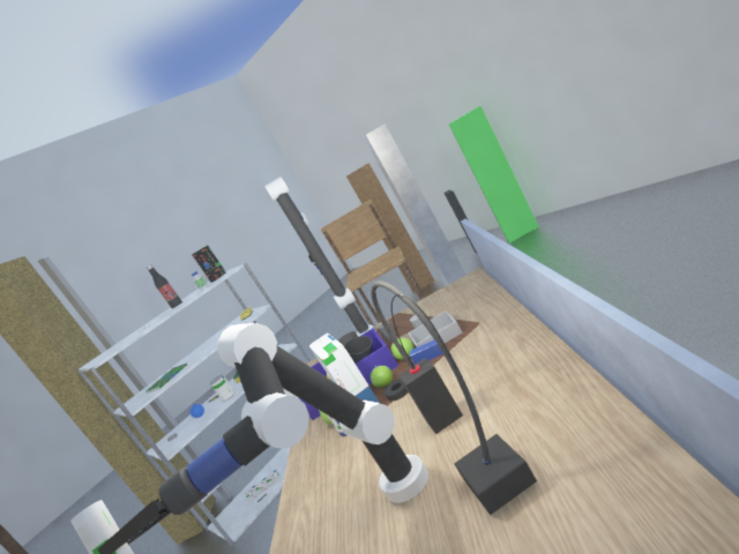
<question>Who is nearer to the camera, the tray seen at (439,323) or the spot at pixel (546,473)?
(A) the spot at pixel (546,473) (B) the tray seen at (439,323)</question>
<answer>(A)</answer>
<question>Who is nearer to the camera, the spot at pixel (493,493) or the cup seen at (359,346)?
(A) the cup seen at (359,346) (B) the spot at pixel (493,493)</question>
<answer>(B)</answer>
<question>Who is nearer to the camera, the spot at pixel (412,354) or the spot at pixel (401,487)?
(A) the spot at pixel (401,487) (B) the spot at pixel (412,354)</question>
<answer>(A)</answer>
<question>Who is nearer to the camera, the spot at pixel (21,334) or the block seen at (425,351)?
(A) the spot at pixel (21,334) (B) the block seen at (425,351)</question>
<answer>(B)</answer>
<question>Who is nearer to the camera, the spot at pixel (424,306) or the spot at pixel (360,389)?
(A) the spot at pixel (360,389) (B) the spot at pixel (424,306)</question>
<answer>(A)</answer>
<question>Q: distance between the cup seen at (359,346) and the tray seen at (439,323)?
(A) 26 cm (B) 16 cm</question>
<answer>(A)</answer>
